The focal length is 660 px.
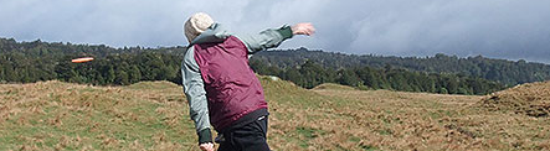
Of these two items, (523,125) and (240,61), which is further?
(523,125)

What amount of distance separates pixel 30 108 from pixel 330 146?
10470 millimetres

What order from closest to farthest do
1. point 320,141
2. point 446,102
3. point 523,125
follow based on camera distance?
point 320,141 → point 523,125 → point 446,102

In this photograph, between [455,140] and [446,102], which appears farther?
[446,102]

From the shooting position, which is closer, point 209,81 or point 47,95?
point 209,81

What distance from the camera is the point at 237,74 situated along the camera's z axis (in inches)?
214

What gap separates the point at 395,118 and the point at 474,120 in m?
3.74

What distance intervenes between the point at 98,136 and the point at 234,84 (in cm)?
1642

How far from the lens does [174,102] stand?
3148 centimetres

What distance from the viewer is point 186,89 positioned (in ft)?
17.5

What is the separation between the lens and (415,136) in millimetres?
24695

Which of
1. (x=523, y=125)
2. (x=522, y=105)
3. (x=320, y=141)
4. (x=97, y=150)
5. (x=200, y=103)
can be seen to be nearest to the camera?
(x=200, y=103)

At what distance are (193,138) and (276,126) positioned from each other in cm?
411

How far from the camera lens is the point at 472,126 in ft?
93.8

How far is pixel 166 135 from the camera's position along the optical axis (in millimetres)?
22621

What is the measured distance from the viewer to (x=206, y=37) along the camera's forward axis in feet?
17.9

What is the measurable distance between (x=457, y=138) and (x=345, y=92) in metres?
54.3

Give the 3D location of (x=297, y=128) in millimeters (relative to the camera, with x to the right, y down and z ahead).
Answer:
(849, 2021, 25376)

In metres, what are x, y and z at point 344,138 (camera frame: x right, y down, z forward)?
(2.39, 2.16, 22.84)

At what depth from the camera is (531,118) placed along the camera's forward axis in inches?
1367

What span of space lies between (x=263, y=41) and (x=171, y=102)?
25.8 m

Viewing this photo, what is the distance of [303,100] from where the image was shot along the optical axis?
42.7 metres

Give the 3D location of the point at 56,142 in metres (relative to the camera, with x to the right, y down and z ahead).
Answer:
(-6.40, 1.98, 19.16)
